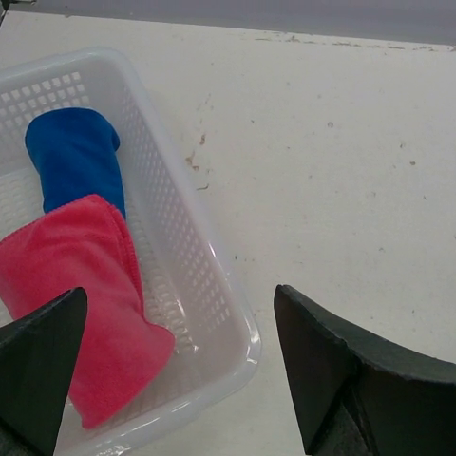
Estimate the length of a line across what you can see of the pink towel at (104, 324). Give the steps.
Actual size ≈ 15.4 cm
Opposite edges: (38, 220), (144, 388)
Apparent size = sqrt((144 - 38)^2 + (388 - 220)^2) = 199 px
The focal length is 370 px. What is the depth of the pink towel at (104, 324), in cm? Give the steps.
Distance from the camera = focal length * actual size / apparent size = 370 * 15.4 / 199 = 28.6 cm
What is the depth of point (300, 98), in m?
0.478
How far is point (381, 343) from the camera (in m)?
0.088
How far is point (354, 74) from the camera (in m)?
0.494
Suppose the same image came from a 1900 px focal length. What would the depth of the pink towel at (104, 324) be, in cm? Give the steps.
Distance from the camera = focal length * actual size / apparent size = 1900 * 15.4 / 199 = 147.0 cm
